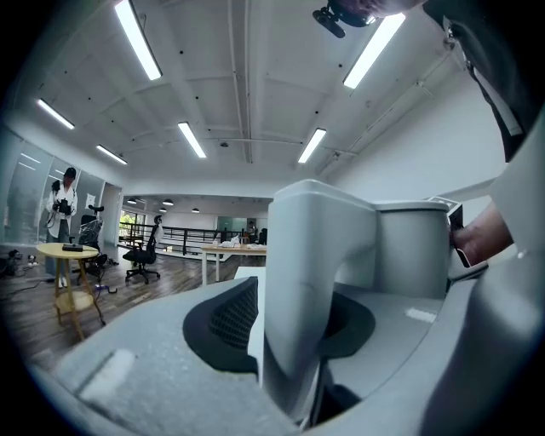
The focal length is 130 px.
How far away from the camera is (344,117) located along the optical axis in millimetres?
1961

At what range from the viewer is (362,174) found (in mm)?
2619

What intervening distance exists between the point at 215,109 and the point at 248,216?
11.715 ft

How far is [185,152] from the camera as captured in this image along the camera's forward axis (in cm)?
327.2

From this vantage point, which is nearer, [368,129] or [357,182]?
[368,129]

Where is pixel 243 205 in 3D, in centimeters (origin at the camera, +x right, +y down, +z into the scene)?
(-116.8, -37.6, 491.7)

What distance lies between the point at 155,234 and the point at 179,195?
2521mm

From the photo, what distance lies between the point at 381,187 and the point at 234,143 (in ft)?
11.81

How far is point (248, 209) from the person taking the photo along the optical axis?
16.156 feet

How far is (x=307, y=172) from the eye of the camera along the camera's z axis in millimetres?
4198

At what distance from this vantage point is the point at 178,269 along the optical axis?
7.405 ft

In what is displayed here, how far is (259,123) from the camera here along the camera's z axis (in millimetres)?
2375

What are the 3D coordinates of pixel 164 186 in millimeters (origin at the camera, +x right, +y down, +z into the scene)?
(-3665, -983, 3511)

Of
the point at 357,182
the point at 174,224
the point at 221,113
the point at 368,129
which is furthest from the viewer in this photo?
the point at 174,224

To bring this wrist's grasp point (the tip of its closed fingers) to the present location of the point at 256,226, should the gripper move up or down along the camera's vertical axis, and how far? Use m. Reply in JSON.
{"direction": "down", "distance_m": 0.362}

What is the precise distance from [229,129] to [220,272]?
10.706ft

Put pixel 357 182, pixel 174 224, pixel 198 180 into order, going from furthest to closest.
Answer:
pixel 174 224 → pixel 198 180 → pixel 357 182

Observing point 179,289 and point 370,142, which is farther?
point 370,142

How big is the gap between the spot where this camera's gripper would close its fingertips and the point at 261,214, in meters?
4.87

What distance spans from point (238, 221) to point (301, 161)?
3244 millimetres

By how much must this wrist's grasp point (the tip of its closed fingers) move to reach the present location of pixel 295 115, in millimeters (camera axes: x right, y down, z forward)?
(407, -2031, 2047)

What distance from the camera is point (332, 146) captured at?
9.285 ft

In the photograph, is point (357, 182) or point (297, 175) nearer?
point (357, 182)

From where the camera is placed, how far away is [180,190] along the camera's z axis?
11.748 ft

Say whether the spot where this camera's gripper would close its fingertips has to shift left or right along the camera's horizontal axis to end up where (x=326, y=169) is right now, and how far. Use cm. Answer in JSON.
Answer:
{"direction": "right", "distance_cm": 162.5}

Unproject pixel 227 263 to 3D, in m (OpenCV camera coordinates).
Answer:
(-1.220, 1.277, 3.178)

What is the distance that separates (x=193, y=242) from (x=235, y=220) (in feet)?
5.71
